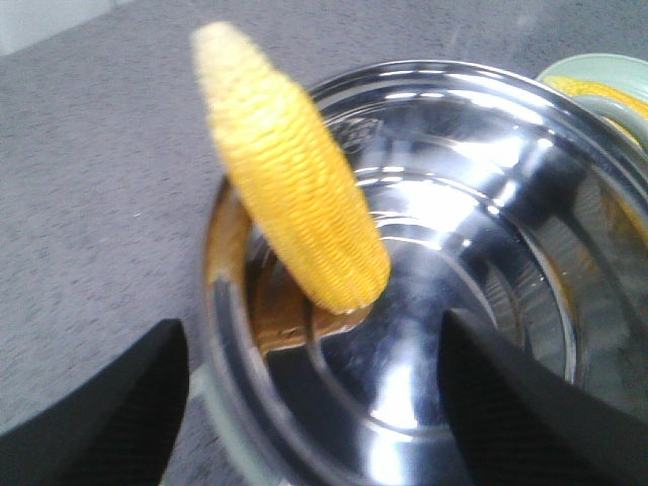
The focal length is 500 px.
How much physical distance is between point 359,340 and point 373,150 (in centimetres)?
11.6

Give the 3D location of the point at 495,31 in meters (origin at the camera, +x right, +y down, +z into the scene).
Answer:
(0.177, -0.183, 0.486)

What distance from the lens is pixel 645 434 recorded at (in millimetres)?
71

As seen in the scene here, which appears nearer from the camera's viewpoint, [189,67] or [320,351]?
[320,351]

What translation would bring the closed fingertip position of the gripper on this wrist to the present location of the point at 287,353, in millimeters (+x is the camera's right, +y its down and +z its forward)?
(-14, 45, 162)

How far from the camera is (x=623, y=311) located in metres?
0.264

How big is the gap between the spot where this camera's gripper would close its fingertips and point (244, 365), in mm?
82

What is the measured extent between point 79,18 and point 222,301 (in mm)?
365

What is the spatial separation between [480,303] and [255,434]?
0.183 metres

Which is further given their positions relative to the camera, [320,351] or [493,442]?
[320,351]

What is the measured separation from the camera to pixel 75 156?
38.2 centimetres

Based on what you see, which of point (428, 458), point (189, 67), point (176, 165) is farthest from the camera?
point (189, 67)

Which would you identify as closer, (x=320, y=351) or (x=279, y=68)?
(x=320, y=351)

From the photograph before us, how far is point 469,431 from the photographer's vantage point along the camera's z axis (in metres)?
0.104

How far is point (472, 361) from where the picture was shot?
0.101 m

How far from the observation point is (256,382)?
0.192 meters

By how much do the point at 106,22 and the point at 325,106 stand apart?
11.22 inches

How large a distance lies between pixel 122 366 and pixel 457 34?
0.471 meters

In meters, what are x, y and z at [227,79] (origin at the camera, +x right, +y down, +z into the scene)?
(-0.028, -0.047, 0.165)

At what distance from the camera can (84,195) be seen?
366 mm

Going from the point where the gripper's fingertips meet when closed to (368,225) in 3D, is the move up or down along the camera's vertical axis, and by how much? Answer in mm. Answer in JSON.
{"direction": "up", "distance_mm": 28}

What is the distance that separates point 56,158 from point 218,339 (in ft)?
0.852

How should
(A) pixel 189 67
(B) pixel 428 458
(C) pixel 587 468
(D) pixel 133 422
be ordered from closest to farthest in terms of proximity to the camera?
1. (C) pixel 587 468
2. (D) pixel 133 422
3. (B) pixel 428 458
4. (A) pixel 189 67

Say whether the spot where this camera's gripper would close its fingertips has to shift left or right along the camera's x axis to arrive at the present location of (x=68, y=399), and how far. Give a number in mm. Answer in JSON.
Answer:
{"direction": "left", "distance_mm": 39}

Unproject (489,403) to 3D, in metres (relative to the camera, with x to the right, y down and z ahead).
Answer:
(0.033, 0.034, 0.094)

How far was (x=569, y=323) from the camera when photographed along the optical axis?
290 millimetres

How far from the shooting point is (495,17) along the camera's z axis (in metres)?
0.497
